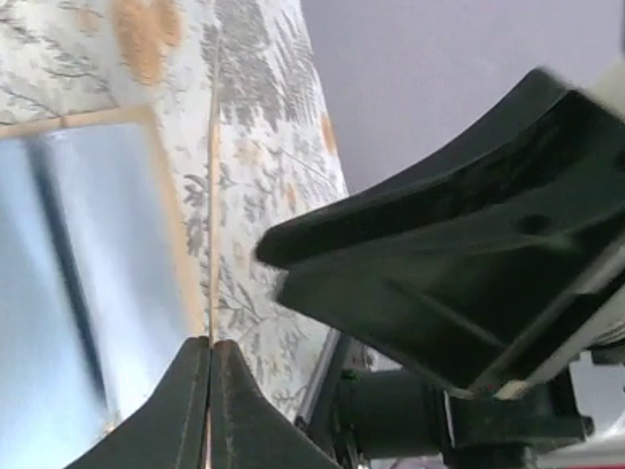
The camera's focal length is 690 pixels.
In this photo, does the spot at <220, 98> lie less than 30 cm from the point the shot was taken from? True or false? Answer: false
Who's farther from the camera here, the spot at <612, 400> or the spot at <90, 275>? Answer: the spot at <612, 400>
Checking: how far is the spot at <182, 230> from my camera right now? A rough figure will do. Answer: ~31 cm
